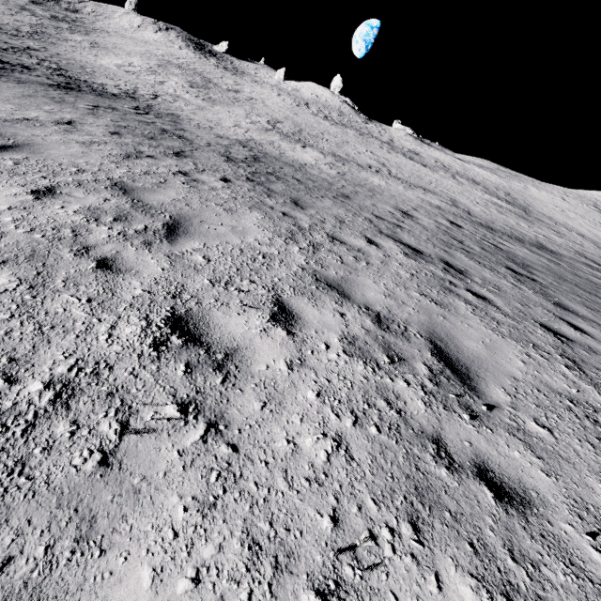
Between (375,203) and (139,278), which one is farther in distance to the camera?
(375,203)

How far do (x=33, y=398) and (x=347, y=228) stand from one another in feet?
21.0

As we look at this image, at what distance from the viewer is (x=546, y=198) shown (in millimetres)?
36688

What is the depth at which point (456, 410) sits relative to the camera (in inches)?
108

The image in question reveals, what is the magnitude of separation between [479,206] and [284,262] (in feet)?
74.9

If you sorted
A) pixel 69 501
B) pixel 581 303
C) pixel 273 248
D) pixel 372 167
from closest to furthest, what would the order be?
pixel 69 501, pixel 273 248, pixel 581 303, pixel 372 167

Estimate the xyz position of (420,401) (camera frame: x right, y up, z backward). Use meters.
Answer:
(1.09, -0.92, -2.73)

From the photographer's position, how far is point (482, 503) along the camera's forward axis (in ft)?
6.71

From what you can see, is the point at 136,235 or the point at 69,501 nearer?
the point at 69,501

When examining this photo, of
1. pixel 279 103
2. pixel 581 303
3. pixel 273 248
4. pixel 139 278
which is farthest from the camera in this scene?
pixel 279 103

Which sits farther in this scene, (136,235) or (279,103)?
(279,103)

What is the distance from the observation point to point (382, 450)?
7.20 feet

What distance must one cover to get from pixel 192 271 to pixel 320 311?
162 cm

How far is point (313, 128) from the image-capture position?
30.6 meters

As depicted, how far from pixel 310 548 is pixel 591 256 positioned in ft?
76.0

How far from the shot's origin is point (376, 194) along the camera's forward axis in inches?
560

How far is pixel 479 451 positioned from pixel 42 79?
2045 cm

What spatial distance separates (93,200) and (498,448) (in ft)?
19.5

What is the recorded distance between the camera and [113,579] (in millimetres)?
1327

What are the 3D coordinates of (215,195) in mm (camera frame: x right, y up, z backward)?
(-1808, 2228, -6395)

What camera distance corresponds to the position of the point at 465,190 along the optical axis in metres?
26.0

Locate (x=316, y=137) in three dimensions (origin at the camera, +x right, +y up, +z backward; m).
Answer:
(1.49, 14.82, -27.33)

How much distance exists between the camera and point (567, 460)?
259cm
